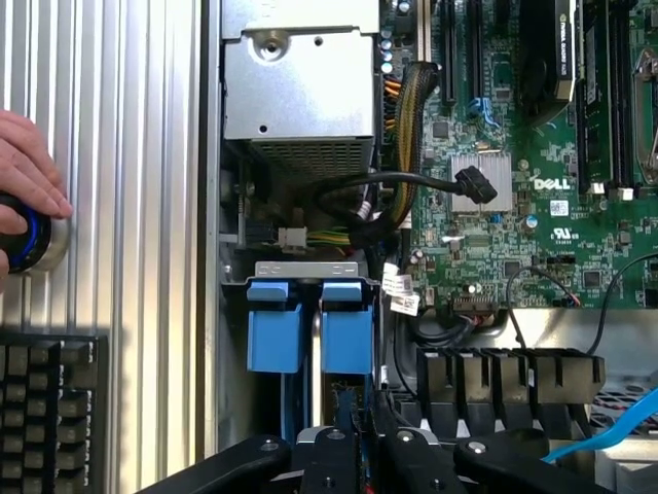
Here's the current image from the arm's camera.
### How far is the keyboard seen at (x=46, y=402) from where the picture was taken, in millimeters?
305

### I want to know how far the spot at (x=433, y=314) is from the keyboard seen at (x=46, y=402). (in millimeters)
304

### If you measured straight from the spot at (x=480, y=241) to the disk seen at (x=345, y=343) with a ruler, what would you get, in millimeters?
178

### Distance from camera: which is greater, the spot at (x=480, y=241) or the disk seen at (x=345, y=343)?
spot at (x=480, y=241)

